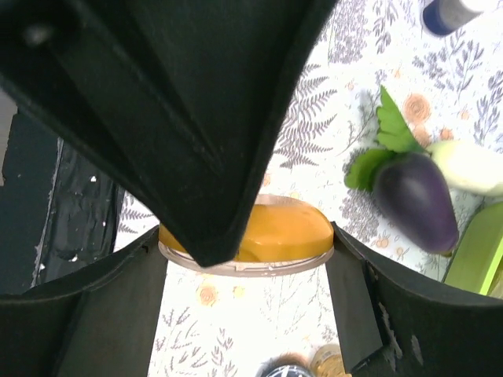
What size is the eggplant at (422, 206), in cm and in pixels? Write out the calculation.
Physical size: about 12.6 cm
Edge pixels: (388, 160), (453, 247)
Apparent size = sqrt((453 - 388)^2 + (247 - 160)^2) = 109 px
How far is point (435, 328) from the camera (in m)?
0.058
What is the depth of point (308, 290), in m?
0.380
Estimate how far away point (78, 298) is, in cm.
6.7
